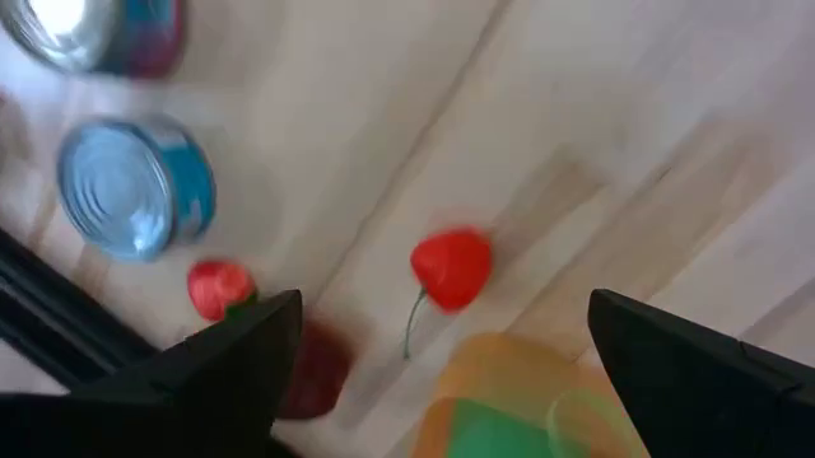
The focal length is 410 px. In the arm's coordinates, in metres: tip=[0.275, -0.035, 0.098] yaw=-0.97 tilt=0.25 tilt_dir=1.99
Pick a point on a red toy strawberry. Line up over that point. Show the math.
Red toy strawberry: pixel (219, 279)
Where the gripper would land: (484, 204)
Error right in the image ~ -0.161 m
Error up in the image ~ -0.053 m
Image right, in the arm's axes = (cos(yaw), sin(yaw)) = (cos(-0.97), sin(-0.97)) = (0.565, -0.825)
Image up, in the arm's axes = (-sin(yaw), cos(yaw)) = (0.825, 0.565)
Move = error right * image right + error up * image up = -0.161 * (0.565, -0.825) + (-0.053) * (0.825, 0.565) = (-0.135, 0.103) m
New position = tip + move = (0.275, -0.035) + (-0.135, 0.103) = (0.140, 0.068) m
Length of the move = sqrt((-0.135)**2 + 0.103**2) = 0.170 m
Lined up before the move (within 0.02 m)? 0.170 >= 0.02, so no
